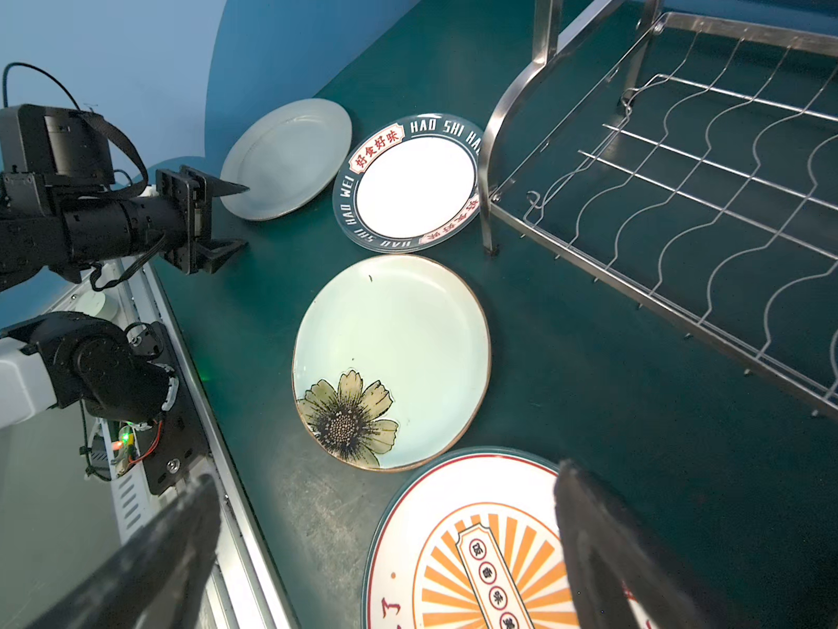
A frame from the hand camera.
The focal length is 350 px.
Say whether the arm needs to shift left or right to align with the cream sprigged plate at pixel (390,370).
Right
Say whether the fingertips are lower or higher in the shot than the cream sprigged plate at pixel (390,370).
Lower
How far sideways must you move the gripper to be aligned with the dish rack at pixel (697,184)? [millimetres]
Right: 295 mm
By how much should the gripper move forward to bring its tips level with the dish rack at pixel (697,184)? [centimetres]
27.3 cm
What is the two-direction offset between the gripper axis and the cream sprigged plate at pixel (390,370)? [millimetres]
Right: 14 mm, down: 133 mm
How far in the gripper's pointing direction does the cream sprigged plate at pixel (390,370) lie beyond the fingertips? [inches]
8.8 in
